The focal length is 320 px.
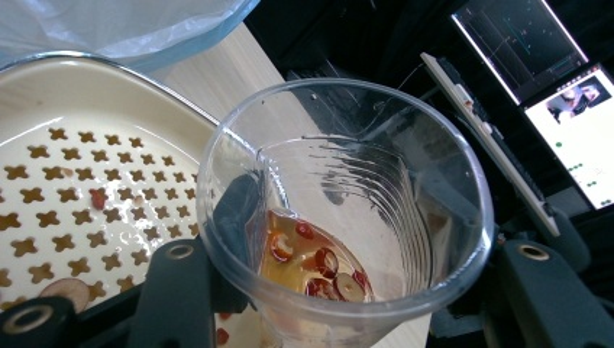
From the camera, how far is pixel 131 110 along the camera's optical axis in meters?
0.164

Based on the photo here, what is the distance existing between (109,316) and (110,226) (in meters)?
0.087

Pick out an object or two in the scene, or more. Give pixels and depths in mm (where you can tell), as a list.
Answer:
- lit screen (572,109): 1708 mm
- clear plastic cup (348,210)
- strainer (71,174): 136 mm

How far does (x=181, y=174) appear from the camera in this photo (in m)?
0.178

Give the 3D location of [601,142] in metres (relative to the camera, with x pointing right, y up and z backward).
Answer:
(1.604, 0.167, -1.699)

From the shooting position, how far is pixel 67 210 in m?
0.127

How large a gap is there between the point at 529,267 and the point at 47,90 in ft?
0.592

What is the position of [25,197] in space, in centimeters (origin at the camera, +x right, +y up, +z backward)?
(-10.8, -0.9, -12.0)

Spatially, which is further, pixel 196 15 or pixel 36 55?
pixel 196 15

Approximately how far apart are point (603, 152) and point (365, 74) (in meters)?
1.454

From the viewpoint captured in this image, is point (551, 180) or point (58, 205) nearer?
point (58, 205)

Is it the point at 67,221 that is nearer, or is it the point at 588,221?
the point at 67,221

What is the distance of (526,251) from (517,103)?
2.115m

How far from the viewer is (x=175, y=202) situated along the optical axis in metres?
0.165

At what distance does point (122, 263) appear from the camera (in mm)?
132

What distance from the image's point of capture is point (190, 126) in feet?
0.580

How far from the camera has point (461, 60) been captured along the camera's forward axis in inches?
71.82

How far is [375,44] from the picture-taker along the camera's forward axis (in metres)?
2.153
